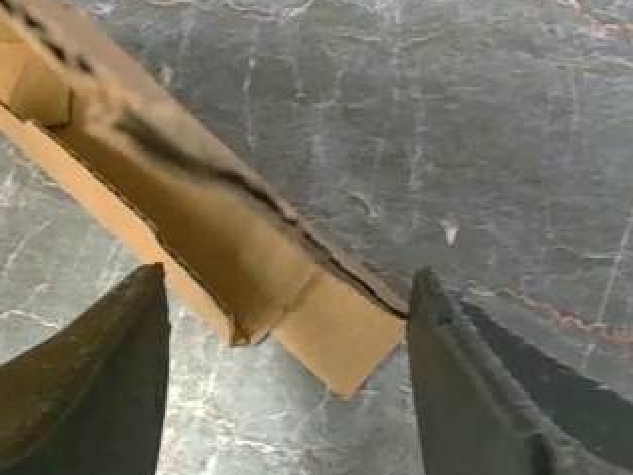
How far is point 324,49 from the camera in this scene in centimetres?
18.9

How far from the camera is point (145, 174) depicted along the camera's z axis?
183mm

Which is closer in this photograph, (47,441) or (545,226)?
(47,441)

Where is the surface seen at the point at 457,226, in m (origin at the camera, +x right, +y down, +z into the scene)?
(0.029, -0.002, 0.179)

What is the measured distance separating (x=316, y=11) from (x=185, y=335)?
0.077 m

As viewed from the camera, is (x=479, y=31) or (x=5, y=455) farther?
(x=479, y=31)

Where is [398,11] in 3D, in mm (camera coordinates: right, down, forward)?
(18, -49, 186)

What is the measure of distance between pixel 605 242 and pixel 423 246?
3.6 cm

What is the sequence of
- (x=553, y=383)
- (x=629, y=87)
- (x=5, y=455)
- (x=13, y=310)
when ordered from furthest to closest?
(x=13, y=310), (x=629, y=87), (x=553, y=383), (x=5, y=455)

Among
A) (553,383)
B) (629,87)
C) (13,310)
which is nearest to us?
(553,383)

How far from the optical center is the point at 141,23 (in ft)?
0.653

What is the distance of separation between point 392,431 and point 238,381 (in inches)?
1.34

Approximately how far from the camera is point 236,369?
0.610 feet

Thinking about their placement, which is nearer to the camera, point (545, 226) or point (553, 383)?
point (553, 383)

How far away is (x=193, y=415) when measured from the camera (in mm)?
187

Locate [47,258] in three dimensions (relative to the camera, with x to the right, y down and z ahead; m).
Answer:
(-0.062, 0.005, 0.198)

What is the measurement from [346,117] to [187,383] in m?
0.066

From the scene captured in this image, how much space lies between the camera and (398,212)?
0.597ft

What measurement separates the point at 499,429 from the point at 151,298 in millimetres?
64

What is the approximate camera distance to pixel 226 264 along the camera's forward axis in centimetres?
17.8

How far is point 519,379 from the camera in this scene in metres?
0.095

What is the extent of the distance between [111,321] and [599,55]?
11.5 centimetres

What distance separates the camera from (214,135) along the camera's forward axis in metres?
0.191
